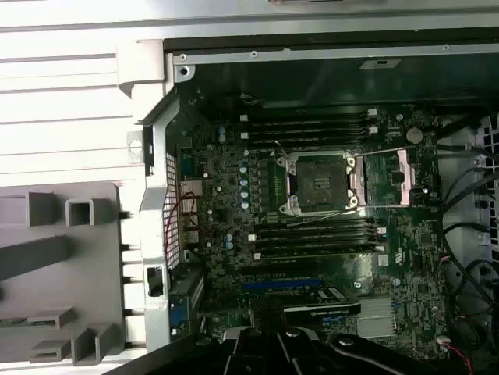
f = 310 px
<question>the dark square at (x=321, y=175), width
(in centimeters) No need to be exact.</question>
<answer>6</answer>
